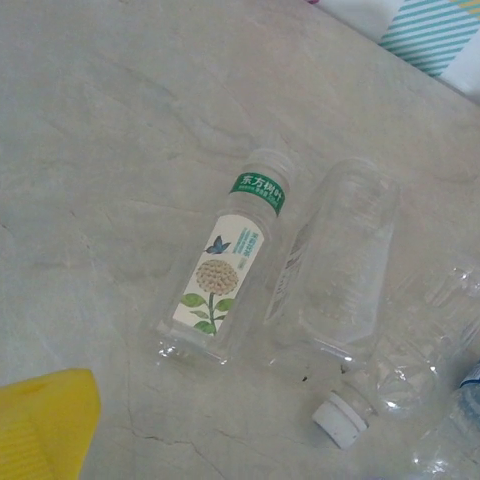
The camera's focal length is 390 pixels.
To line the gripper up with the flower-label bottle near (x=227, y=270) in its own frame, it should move 0.038 meters left and 0.045 meters down.
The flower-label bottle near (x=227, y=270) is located 0.146 meters from the end effector's fingertips.
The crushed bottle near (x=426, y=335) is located 0.195 meters from the end effector's fingertips.
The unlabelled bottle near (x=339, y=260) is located 0.145 meters from the end effector's fingertips.
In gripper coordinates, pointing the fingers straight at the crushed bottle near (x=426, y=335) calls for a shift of 0.090 meters right and 0.100 meters down.
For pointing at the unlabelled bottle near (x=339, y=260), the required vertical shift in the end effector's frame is down.
